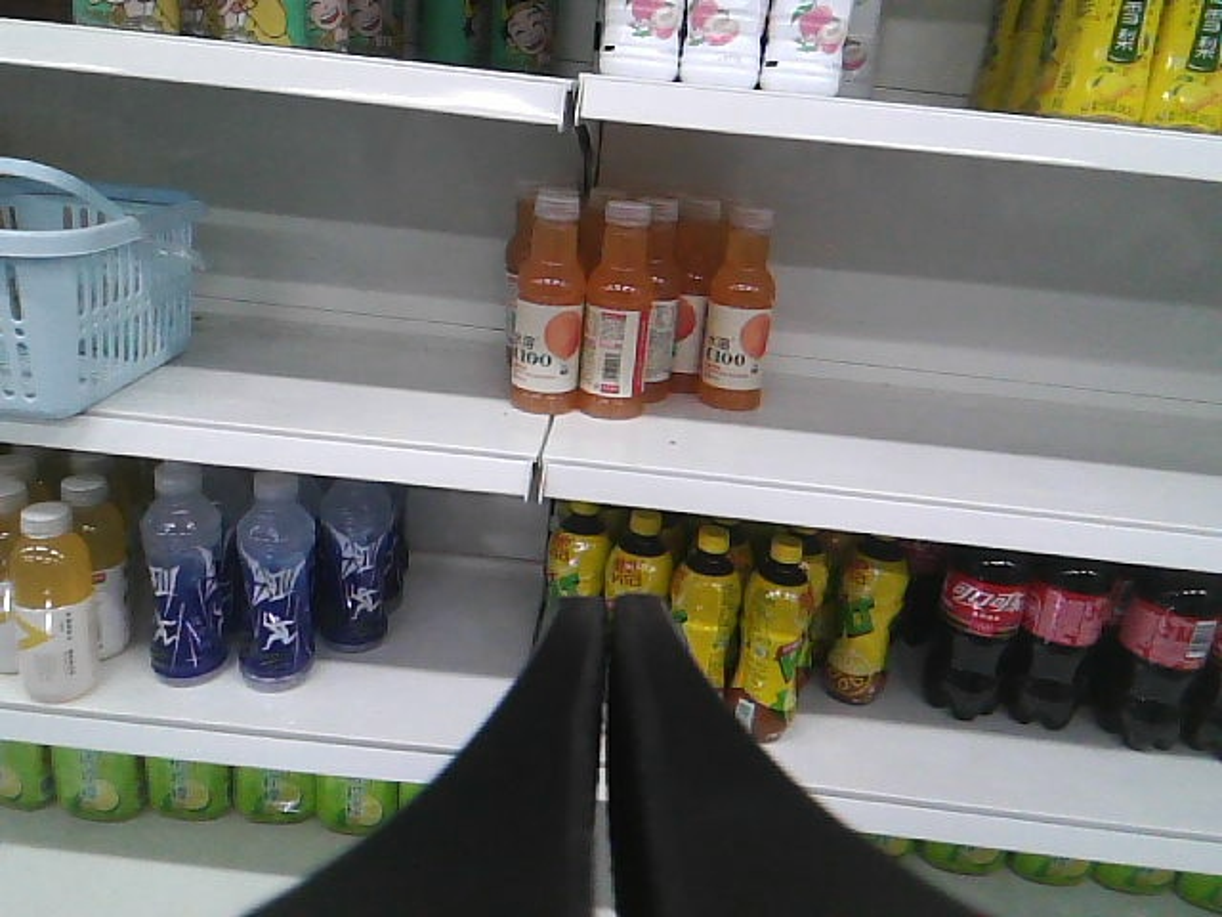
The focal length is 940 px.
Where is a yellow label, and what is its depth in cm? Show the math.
Position in the image: (575, 554)
Edges: (549, 561), (604, 566)
Size in pixels = √((604 - 549)² + (566 - 561)²) = 55 px
Physical size ≈ 5.7 cm
Depth = focal length · physical size / size in pixels = 940 · 5.7 / 55 = 97.4 cm
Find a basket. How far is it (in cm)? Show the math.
Position in the image: (96, 258)
Edges: (102, 186), (102, 398)
Size in pixels = 398 - 186 = 212 px
Physical size ≈ 17.4 cm
Depth = focal length · physical size / size in pixels = 940 · 17.4 / 212 = 77.2 cm
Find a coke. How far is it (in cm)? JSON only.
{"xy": [986, 583], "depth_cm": 95.1}
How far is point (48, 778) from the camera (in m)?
1.098
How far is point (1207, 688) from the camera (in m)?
0.964
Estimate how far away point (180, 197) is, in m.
0.906
